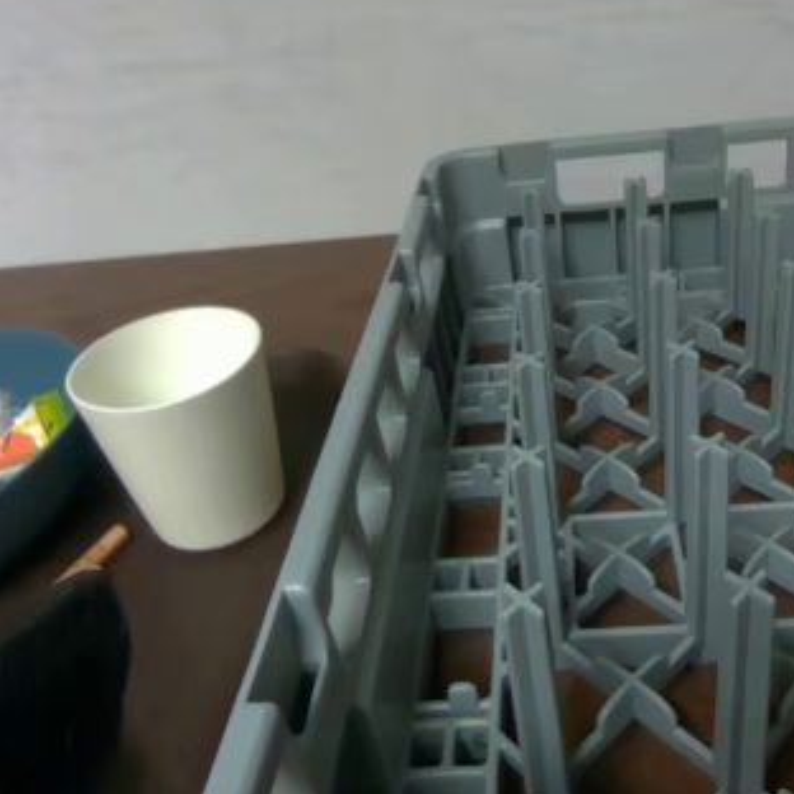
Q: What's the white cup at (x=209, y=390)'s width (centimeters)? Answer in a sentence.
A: Measured across, the white cup at (x=209, y=390) comes to 6.5 cm.
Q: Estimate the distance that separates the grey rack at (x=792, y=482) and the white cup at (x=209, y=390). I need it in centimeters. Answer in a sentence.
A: In the real scene, the grey rack at (x=792, y=482) and the white cup at (x=209, y=390) are separated by 23.5 cm, point to point.
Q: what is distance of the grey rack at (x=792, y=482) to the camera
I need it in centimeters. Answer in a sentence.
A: The z-distance from the camera to the grey rack at (x=792, y=482) is 34.4 cm.
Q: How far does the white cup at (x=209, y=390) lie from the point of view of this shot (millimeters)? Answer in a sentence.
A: In camera coordinates, the white cup at (x=209, y=390) has a depth of 305 mm.
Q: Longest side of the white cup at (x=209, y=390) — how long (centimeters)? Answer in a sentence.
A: Taking its longest dimension, the white cup at (x=209, y=390) measures about 10.1 cm.
